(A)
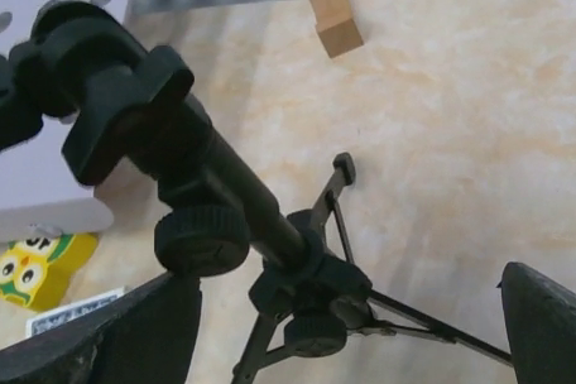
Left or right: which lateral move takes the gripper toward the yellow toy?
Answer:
left
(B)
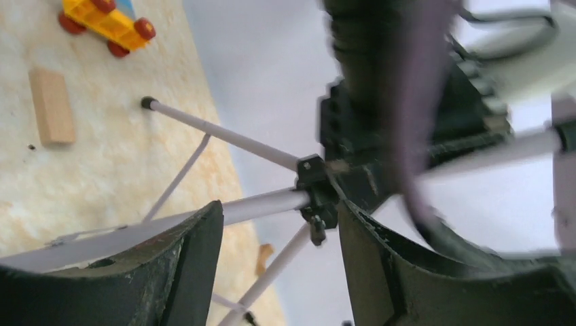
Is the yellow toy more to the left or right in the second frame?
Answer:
left
